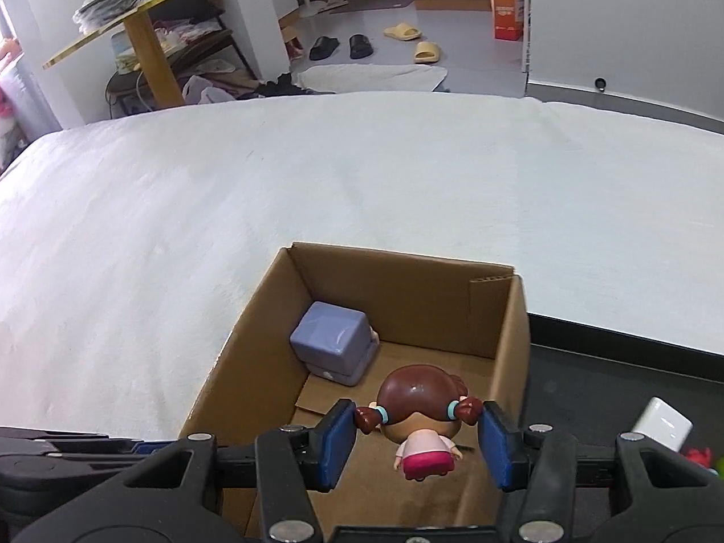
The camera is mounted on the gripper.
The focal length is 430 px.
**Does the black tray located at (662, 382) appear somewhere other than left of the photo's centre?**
yes

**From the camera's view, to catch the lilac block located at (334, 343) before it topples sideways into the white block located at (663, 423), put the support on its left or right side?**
right

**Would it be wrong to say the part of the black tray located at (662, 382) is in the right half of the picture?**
no

